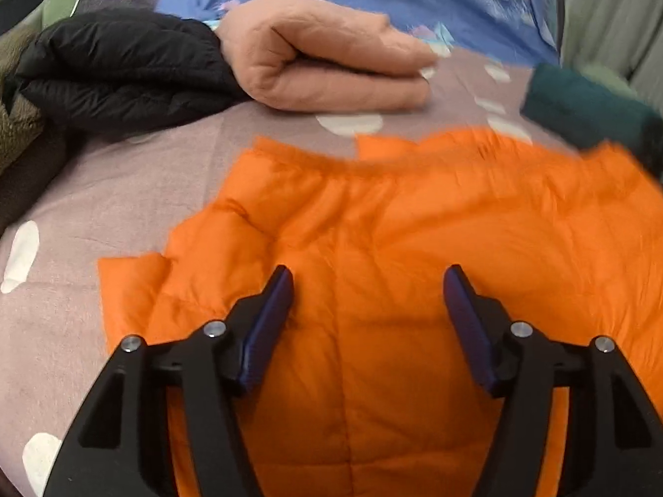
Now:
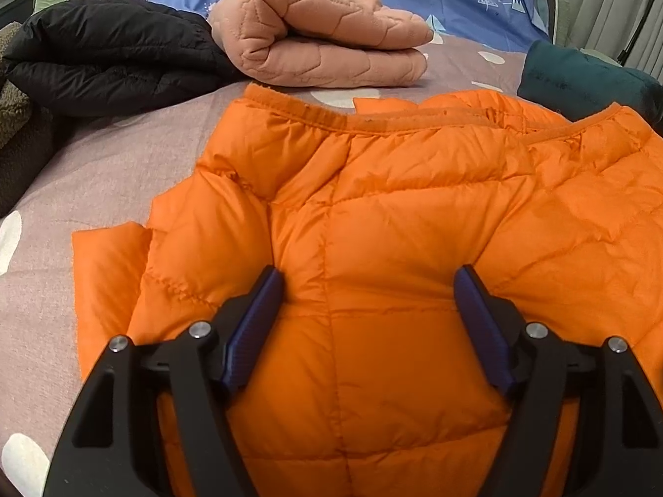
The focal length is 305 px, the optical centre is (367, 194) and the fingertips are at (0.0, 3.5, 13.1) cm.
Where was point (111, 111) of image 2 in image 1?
[124, 130]
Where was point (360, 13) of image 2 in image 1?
[368, 42]
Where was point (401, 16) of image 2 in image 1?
[408, 42]
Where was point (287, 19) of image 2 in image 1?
[296, 46]
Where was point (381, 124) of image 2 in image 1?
[378, 168]
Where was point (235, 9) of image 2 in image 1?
[245, 35]
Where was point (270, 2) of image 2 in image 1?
[280, 30]
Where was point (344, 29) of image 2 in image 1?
[351, 57]
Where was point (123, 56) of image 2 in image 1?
[135, 76]
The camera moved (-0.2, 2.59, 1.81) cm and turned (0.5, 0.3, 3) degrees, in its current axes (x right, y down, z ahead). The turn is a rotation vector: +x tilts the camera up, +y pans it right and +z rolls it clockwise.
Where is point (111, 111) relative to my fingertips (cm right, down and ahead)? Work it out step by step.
Match in image 1: (124, 130)
Lens distortion: too large to triangulate
Depth ~ 17.9 cm
Right of the camera ~ -21.2 cm
Down from the camera ~ -6.9 cm
From the fingertips = (right, down, depth) - fingertips = (-21.2, -6.9, 17.9) - (0.0, 3.5, 13.1) = (-21.2, -10.4, 4.8) cm
Between the fingers? no
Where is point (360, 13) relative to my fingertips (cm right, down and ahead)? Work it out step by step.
Match in image 1: (368, 42)
Lens distortion: too large to triangulate
Depth ~ 25.1 cm
Right of the camera ~ -0.6 cm
Down from the camera ~ -17.1 cm
From the fingertips = (right, down, depth) - fingertips = (-0.6, -17.1, 25.1) - (0.0, 3.5, 13.1) = (-0.6, -20.6, 12.0) cm
Between the fingers? no
